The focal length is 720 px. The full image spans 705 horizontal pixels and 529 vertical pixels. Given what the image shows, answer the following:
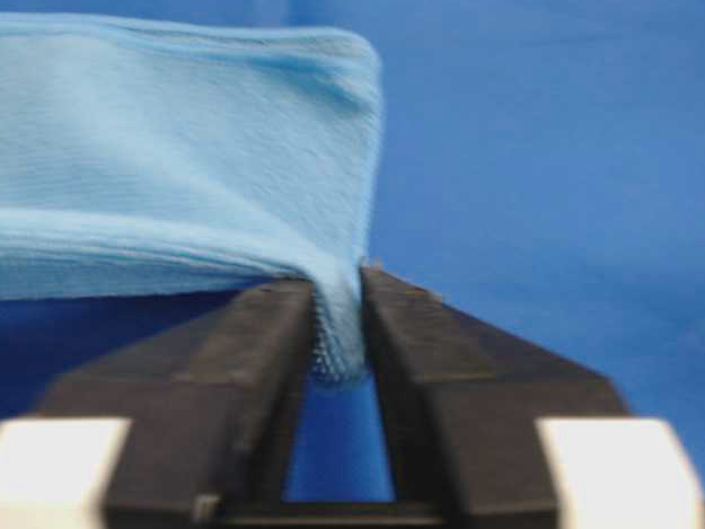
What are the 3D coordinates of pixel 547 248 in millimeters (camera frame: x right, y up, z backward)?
(64, 5, -238)

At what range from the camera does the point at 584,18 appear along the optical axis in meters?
0.272

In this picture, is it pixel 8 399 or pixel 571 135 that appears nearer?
pixel 8 399

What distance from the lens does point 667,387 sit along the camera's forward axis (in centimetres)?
22.8

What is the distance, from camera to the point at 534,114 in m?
0.255

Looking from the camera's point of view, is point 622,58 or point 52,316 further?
point 622,58

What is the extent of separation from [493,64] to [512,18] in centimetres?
2.3

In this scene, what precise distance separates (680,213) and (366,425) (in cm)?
13.5

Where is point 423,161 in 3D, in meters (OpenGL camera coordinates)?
(0.024, 0.035, -0.242)

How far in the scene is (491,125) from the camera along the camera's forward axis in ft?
0.822

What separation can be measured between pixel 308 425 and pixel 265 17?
0.450 feet

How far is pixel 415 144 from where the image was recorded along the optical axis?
244mm

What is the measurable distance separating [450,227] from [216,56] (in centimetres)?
9.1

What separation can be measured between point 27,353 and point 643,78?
229 millimetres

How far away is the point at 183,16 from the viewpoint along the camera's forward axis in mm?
237

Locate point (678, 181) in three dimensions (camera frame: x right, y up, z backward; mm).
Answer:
(115, 29, -254)

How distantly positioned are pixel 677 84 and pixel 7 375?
0.809 ft

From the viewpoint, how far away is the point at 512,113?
0.253 metres

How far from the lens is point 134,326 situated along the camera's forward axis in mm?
196

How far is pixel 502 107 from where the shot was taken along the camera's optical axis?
0.833ft
